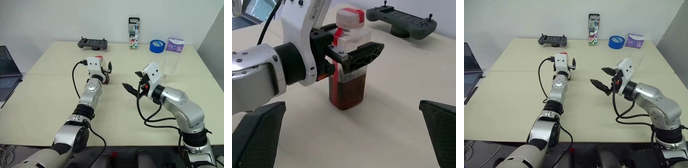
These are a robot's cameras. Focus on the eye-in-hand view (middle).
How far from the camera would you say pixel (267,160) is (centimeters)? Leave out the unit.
7.4
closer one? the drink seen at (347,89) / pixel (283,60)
pixel (283,60)
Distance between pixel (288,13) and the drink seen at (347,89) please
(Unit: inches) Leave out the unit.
5.9
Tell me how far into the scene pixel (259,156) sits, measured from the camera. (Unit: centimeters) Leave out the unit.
6.7
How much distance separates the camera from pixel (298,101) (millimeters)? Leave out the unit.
357
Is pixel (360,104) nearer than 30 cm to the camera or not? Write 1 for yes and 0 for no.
0
